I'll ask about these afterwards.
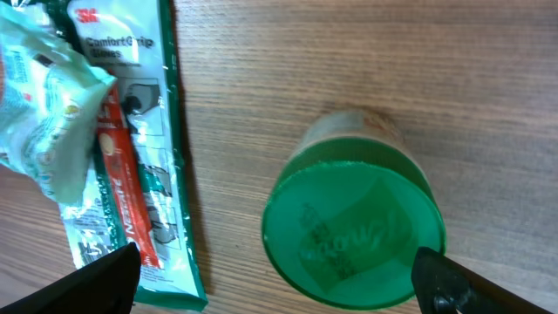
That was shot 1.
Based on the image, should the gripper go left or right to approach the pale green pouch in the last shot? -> Left.
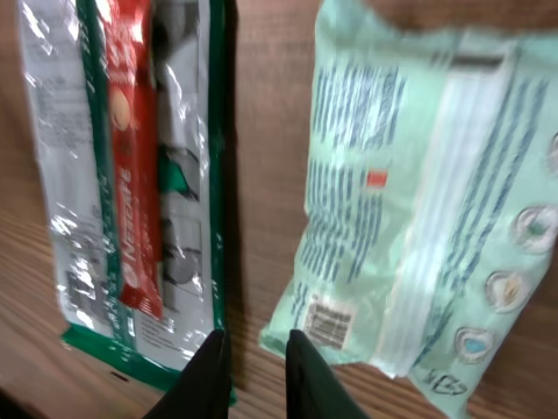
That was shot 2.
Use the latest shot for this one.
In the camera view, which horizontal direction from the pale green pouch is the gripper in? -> Left.
